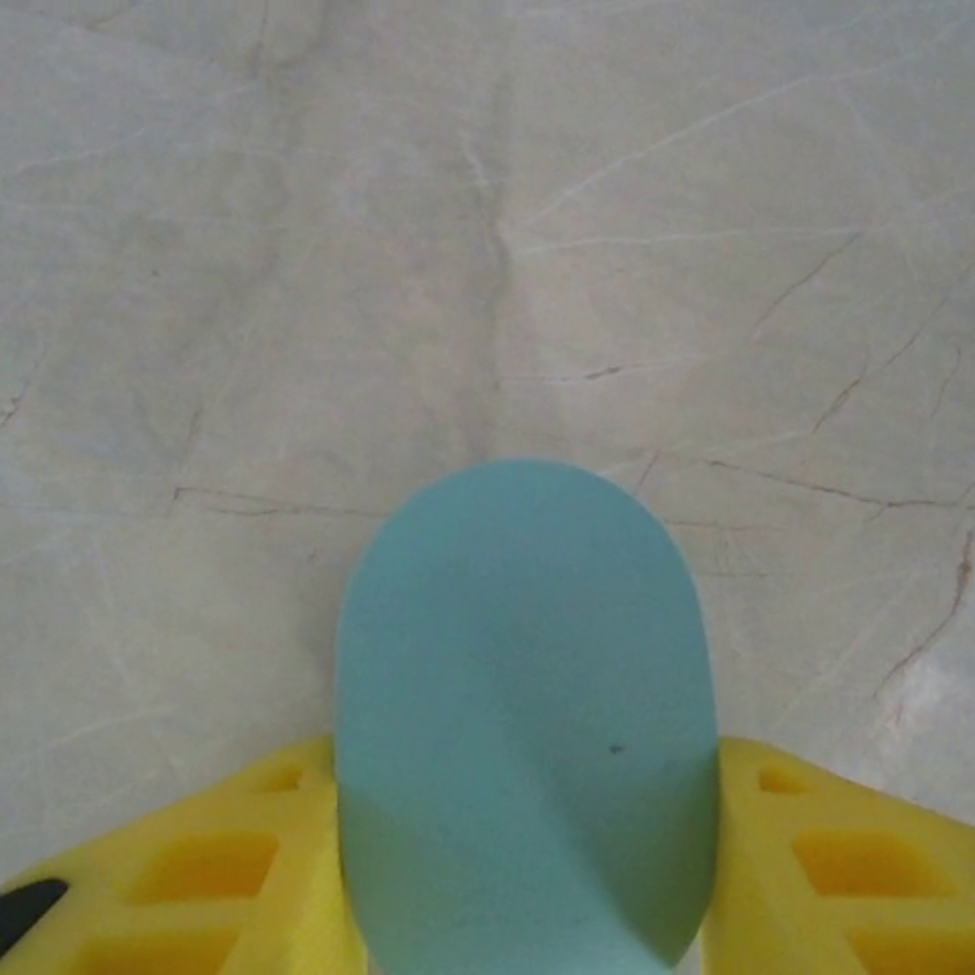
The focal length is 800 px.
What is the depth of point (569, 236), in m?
0.12
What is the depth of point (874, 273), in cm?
12.3
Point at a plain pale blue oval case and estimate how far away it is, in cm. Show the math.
Position in the image: (527, 732)
Endpoints: (338, 718), (713, 718)
Size in pixels = 713 - 338 = 375 px
Physical size ≈ 3.8 cm
Distance from the camera = focal length * physical size / size in pixels = 800 * 3.8 / 375 = 8.1 cm
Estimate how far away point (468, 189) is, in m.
0.12
